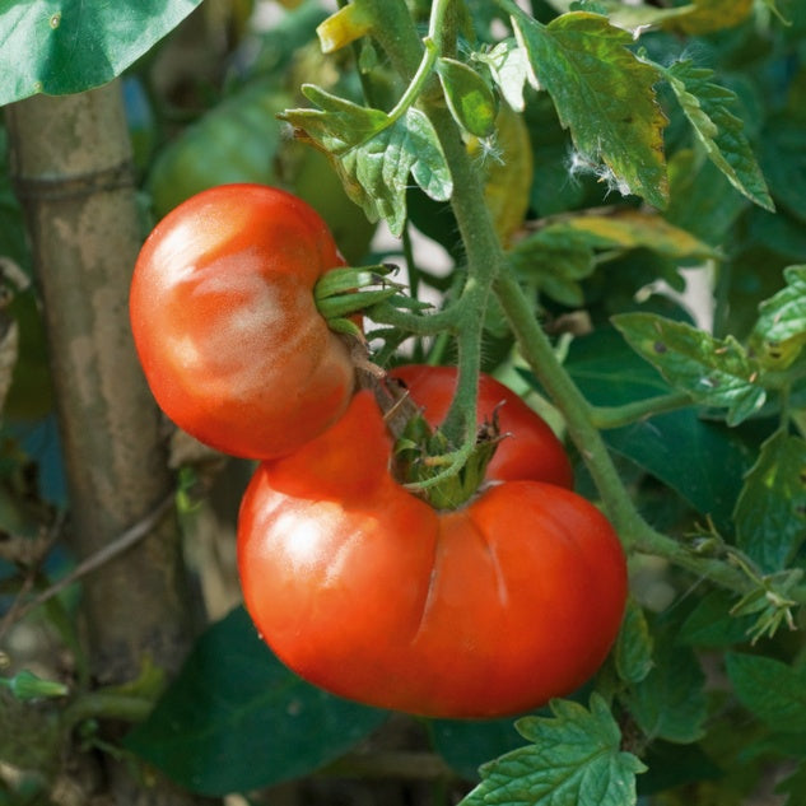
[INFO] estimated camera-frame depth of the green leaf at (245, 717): 23 inches
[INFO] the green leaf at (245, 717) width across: 2 inches
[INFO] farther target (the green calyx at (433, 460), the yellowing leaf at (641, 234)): the yellowing leaf
